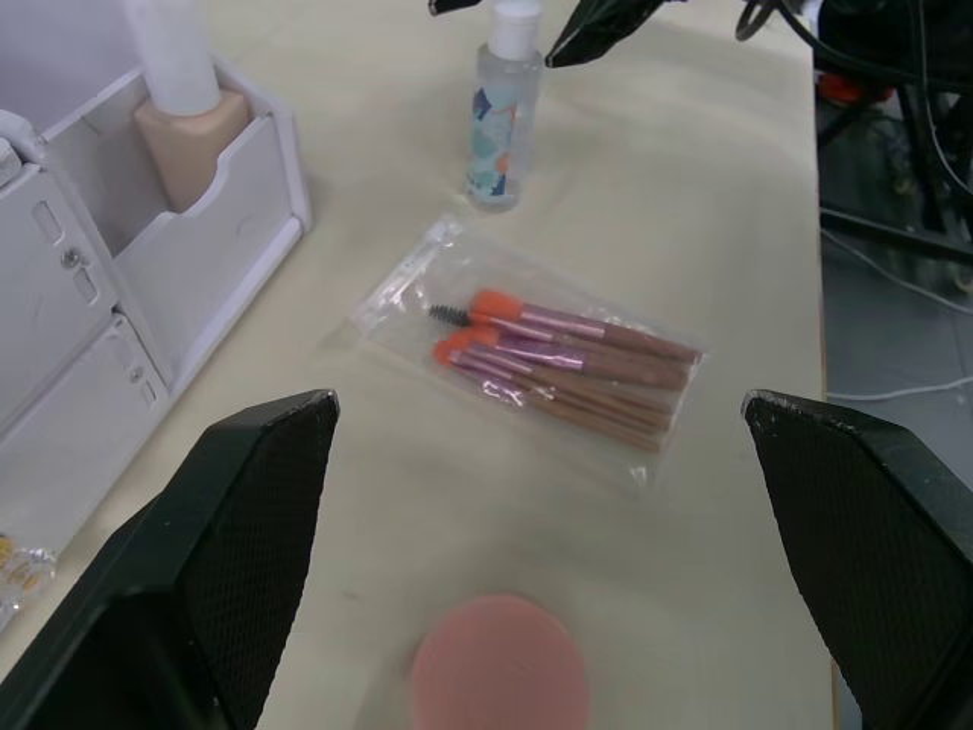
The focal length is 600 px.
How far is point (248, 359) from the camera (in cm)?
26.7
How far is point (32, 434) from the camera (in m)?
0.167
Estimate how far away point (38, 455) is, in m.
0.171
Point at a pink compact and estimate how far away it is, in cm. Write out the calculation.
Pixel: (499, 685)
Edges: (414, 662), (583, 662)
Size in the image = 583 - 414 = 169 px
Real size ≈ 5.3 cm
Depth = focal length × real size / size in the image = 600 × 5.3 / 169 = 18.8 cm
